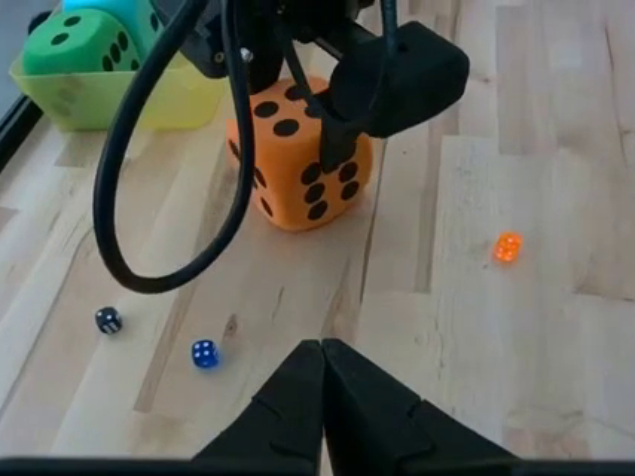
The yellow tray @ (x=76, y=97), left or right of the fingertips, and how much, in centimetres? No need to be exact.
left: 20 cm
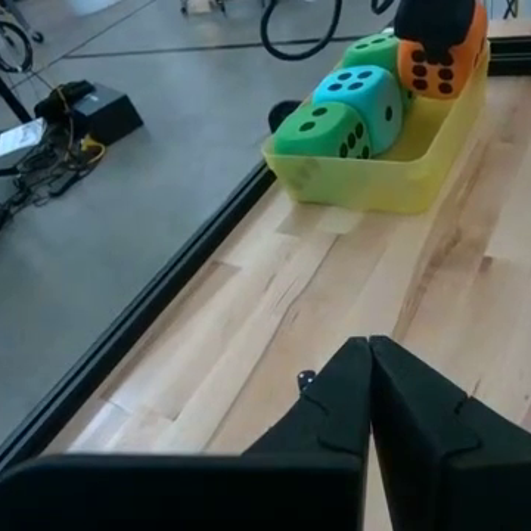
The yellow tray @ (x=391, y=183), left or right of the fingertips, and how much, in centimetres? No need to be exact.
right: 5 cm
